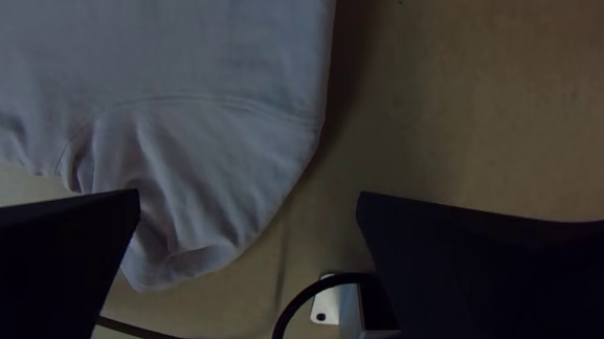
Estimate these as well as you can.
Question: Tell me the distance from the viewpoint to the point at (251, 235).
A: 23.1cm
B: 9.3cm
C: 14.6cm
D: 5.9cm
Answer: A

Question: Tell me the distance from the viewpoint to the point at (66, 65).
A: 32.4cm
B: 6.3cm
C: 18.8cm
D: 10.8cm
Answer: C

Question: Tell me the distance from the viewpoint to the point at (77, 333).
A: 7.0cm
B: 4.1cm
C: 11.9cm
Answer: A

